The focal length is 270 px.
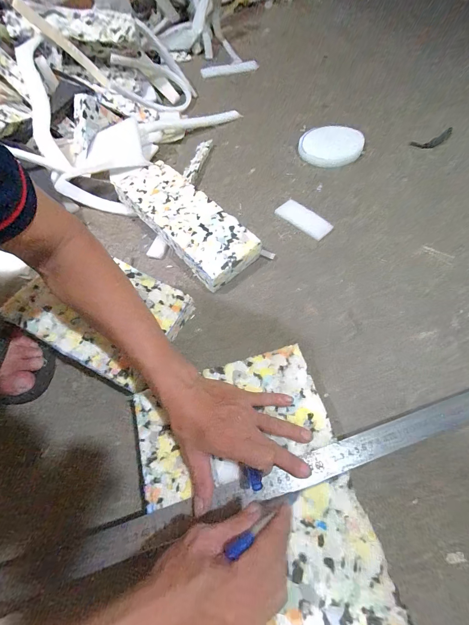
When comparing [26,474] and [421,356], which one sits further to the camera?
[421,356]

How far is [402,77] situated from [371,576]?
3.422 ft

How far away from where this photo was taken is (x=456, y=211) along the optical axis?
588mm

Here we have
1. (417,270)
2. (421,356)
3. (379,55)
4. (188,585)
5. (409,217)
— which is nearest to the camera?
(188,585)

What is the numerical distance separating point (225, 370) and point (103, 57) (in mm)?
861

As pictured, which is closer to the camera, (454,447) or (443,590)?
(443,590)

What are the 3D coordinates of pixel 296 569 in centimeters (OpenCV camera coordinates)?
(6.1, 25.4, 26.6)

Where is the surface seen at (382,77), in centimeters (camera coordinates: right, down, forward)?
(40.0, -63.7, 73.1)

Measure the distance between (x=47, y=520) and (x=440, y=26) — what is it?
1.11m

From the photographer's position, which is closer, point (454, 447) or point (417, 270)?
point (454, 447)

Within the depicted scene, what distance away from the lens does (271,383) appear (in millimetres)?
354

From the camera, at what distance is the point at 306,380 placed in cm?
35.6

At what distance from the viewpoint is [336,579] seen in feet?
0.86

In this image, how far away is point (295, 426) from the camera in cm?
32.2

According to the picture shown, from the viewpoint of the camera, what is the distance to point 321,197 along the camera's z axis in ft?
1.92

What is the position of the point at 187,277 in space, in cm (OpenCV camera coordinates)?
(-8.5, -6.3, 48.6)

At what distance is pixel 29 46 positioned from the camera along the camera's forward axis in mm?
608

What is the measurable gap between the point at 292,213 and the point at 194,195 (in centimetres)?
19.9

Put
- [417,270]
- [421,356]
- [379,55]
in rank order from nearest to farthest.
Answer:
[421,356], [417,270], [379,55]

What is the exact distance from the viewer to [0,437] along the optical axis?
0.37 m

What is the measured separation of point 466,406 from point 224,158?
678 millimetres

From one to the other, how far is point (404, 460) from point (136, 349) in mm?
363

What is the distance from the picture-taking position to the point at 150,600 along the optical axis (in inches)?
7.25
